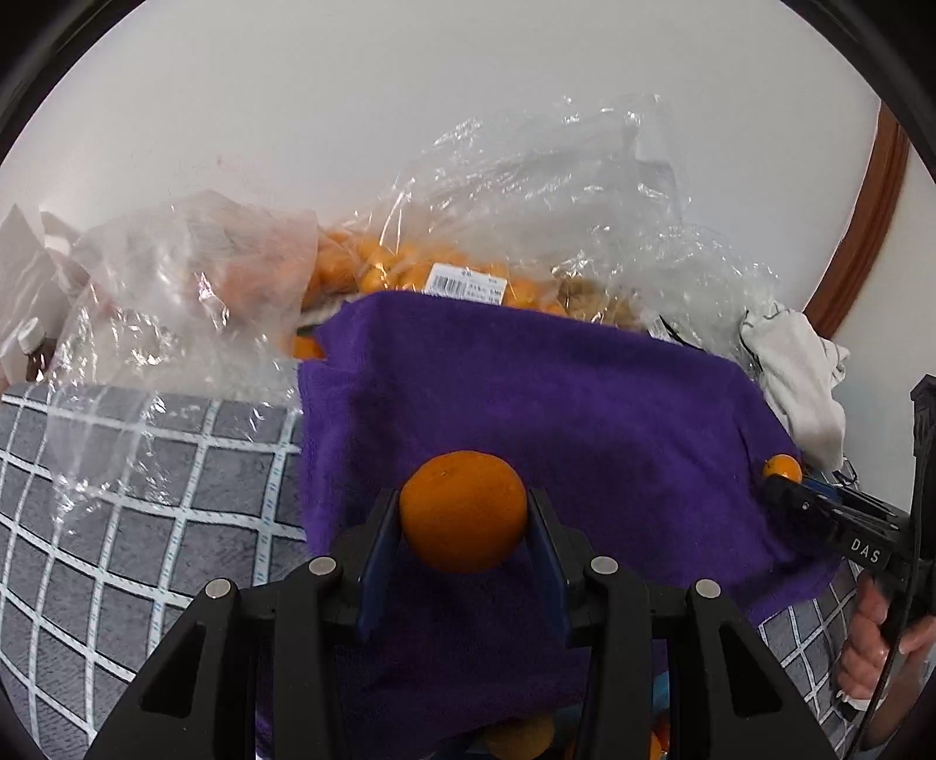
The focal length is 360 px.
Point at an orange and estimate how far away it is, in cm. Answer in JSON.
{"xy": [463, 505], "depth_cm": 10.1}
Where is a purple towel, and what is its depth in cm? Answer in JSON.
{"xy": [644, 439], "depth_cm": 21.2}
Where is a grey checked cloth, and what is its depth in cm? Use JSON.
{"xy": [193, 521], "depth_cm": 11.4}
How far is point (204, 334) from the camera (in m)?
0.153
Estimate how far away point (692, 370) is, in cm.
25.8
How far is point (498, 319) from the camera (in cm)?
21.9
